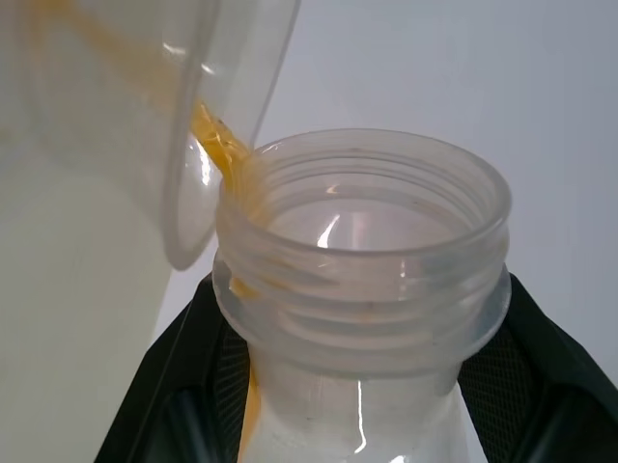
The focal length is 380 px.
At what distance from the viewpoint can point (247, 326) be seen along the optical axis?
0.224 feet

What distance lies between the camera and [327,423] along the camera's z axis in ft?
0.28

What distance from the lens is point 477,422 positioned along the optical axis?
0.08 m

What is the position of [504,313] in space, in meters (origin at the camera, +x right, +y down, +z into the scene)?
(0.038, 0.016, 0.072)

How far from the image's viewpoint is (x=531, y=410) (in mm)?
63

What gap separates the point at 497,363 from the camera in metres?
0.07

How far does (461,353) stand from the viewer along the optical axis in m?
0.07

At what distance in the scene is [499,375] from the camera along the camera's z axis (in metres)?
0.07

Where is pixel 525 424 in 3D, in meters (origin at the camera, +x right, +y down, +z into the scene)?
(0.038, 0.033, 0.064)

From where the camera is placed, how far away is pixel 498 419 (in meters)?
0.07

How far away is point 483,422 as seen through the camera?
7.4 cm

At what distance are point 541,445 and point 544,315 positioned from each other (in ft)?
0.07

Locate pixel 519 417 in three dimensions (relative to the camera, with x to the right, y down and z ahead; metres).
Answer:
(0.037, 0.032, 0.065)
